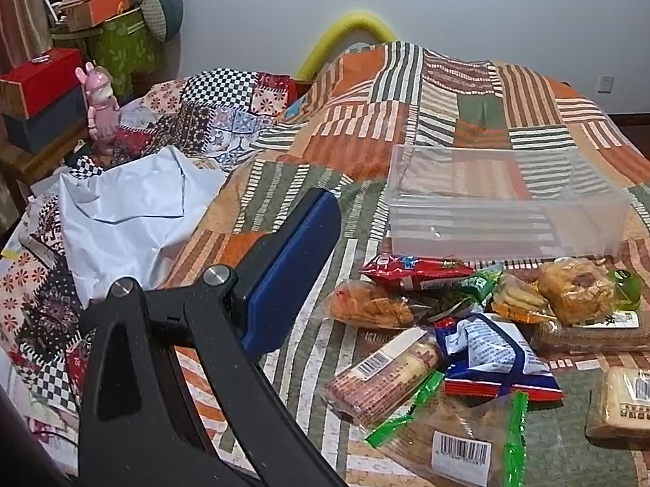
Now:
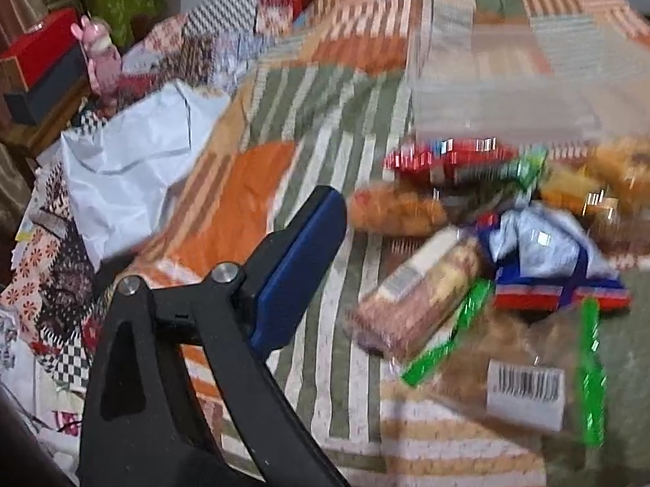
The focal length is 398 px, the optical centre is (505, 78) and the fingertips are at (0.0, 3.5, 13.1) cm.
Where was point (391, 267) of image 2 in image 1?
[363, 354]
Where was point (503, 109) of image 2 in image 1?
[472, 223]
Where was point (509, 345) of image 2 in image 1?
[451, 421]
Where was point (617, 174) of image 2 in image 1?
[560, 292]
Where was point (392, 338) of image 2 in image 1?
[361, 408]
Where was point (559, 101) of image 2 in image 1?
[524, 218]
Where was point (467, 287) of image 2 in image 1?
[425, 375]
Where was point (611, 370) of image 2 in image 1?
[539, 449]
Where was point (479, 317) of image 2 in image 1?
[432, 399]
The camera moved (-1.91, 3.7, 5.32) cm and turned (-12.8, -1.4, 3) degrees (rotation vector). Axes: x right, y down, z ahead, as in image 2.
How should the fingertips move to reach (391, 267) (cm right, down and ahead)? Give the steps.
Match in image 1: (363, 354)
Lens distortion: too large to triangulate
Depth by eye: about 24.2 cm
Right of the camera: about -7.9 cm
Down from the camera: about 13.0 cm
From the fingertips = (right, down, depth) - fingertips = (-7.9, 13.0, 24.2) - (0.0, 3.5, 13.1) = (-7.9, 9.5, 11.1) cm
Between the fingers? no
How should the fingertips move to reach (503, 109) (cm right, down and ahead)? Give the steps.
Match in image 1: (472, 223)
Lens distortion: too large to triangulate
Depth by eye: about 34.1 cm
Right of the camera = (x - centre x) * depth / focal length = (503 - 505) * 34.1 / 398 = -0.2 cm
Down from the camera = (y - centre y) * depth / focal length = (109 - 78) * 34.1 / 398 = 2.7 cm
From the fingertips = (right, down, depth) - fingertips = (-0.2, 2.7, 34.1) - (0.0, 3.5, 13.1) = (-0.2, -0.8, 21.0) cm
Between the fingers? no
